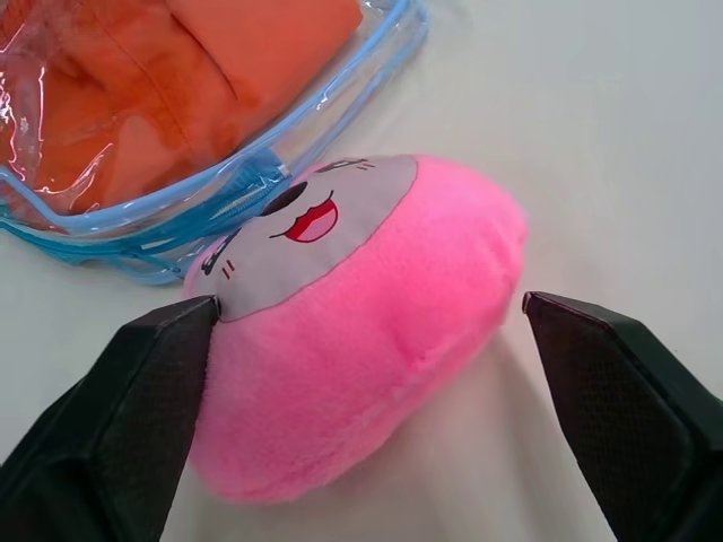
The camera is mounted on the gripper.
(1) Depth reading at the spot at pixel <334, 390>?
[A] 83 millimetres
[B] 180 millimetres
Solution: A
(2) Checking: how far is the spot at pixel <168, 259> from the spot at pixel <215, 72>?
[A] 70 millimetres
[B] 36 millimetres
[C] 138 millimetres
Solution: A
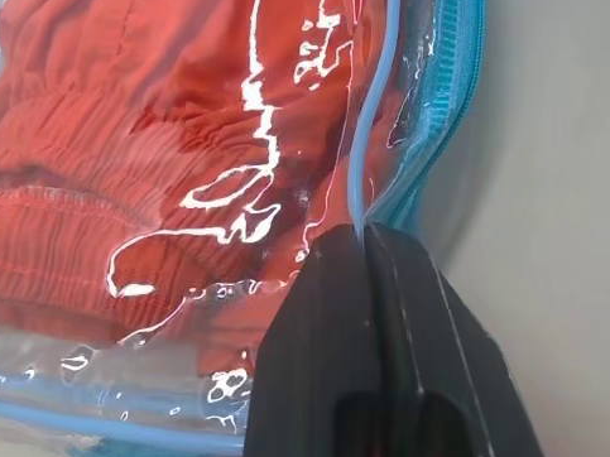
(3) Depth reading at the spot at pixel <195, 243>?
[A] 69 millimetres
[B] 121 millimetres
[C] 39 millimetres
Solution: B
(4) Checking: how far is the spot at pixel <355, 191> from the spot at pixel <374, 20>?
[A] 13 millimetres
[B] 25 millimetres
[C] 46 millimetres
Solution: C
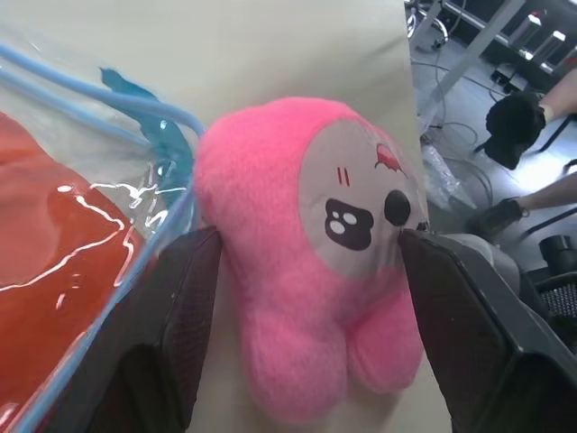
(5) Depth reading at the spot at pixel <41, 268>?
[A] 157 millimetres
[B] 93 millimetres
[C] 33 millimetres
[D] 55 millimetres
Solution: B
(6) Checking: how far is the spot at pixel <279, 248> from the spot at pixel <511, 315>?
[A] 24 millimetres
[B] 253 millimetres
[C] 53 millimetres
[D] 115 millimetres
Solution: C
